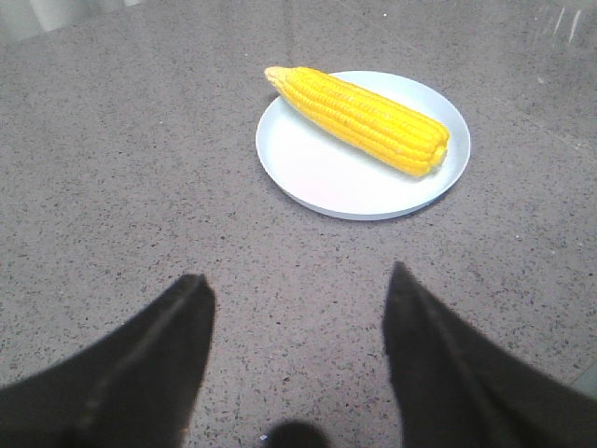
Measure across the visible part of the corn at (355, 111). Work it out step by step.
True size ≈ 4.5 cm
Opposite edges: (342, 140), (365, 90)
Size in pixels = √((365 − 342)² + (140 − 90)²) = 55 px
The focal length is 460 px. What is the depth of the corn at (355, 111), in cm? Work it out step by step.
Distance from the camera = focal length × true size ÷ size in pixels = 460 × 4.5 ÷ 55 = 37.6 cm
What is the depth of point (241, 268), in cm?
33.5
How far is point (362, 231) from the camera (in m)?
0.350
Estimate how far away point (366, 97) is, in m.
0.377
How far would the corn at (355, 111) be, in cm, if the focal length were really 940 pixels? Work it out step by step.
Distance from the camera = focal length × true size ÷ size in pixels = 940 × 4.5 ÷ 55 = 76.9 cm
